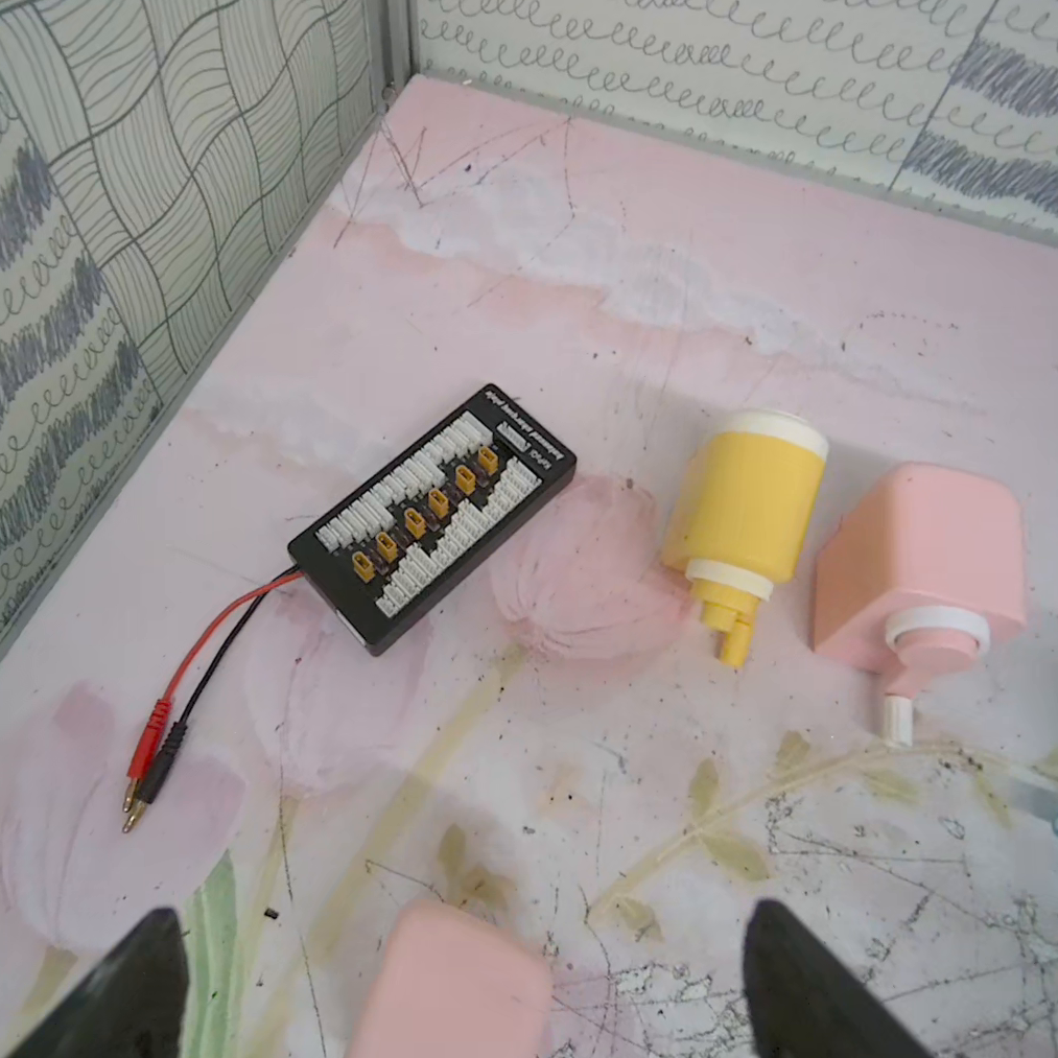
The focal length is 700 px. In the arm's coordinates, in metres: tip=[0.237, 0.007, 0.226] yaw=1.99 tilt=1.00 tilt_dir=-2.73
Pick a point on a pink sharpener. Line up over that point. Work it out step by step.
Pink sharpener: pixel (438, 1034)
Going straight down, the gripper lands at: (457, 966)
Offset right in the image ≈ -0.006 m
Offset up in the image ≈ -0.016 m
Image right, in the arm's axes = (cos(yaw), sin(yaw)) = (cos(1.99), sin(1.99)) = (-0.407, 0.913)
Image up, in the arm's axes = (-sin(yaw), cos(yaw)) = (-0.913, -0.407)
Move = offset right * image right + offset up * image up = -0.006 * (-0.407, 0.913) + (-0.016) * (-0.913, -0.407) = (0.017, 0.001) m
New position = tip + move = (0.237, 0.007) + (0.017, 0.001) = (0.254, 0.008) m
Distance to move = sqrt(0.017^2 + 0.001^2) = 0.017 m
Lined up to begin with (within 0.02 m)? 0.017 < 0.02, so yes
